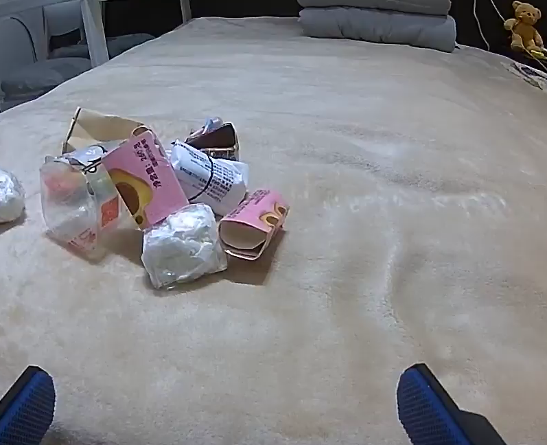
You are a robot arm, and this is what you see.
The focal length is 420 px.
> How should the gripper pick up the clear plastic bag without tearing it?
Pinch it gently and lift slowly
> depth of the white printed packet @ (217,176)
In mm, please.
320 mm.
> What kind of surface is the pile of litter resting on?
A soft, cream-coloured fabric
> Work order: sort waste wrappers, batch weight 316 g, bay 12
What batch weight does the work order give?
316 g
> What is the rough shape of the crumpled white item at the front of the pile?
A rounded, lumpy ball
